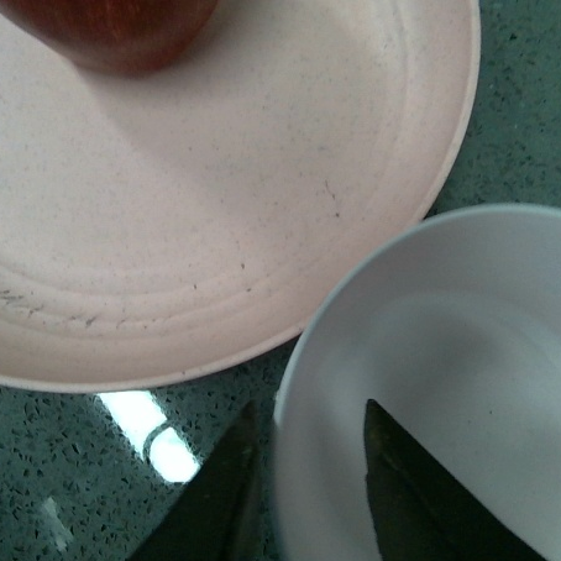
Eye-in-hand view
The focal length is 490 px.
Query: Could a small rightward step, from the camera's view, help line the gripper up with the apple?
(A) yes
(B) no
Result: (B)
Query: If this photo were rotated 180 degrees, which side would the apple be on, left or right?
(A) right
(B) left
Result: (A)
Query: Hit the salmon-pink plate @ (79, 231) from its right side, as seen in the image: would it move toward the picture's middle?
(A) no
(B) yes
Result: (A)
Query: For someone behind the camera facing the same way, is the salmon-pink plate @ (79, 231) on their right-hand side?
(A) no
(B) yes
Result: (A)
